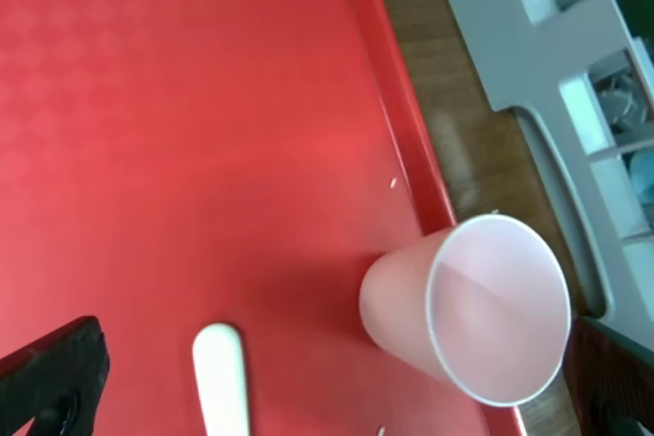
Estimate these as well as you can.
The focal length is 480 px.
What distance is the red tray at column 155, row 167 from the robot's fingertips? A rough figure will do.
Around 17 centimetres, I'd say.

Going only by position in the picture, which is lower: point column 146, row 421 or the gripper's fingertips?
In the picture, point column 146, row 421 appears lower than the gripper's fingertips.

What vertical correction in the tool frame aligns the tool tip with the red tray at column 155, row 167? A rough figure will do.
You'd move 3 centimetres down.

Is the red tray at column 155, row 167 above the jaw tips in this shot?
Yes.

